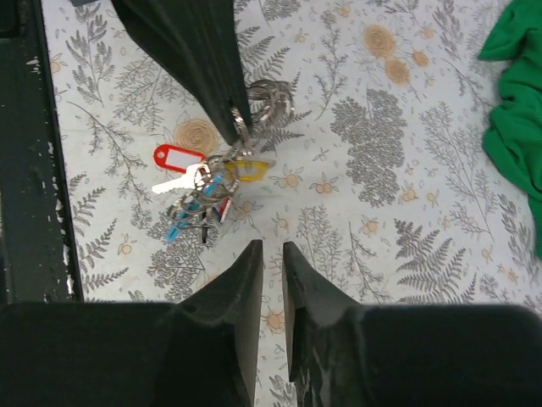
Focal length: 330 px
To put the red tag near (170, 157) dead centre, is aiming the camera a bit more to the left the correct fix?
yes
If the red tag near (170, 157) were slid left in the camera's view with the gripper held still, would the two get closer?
no
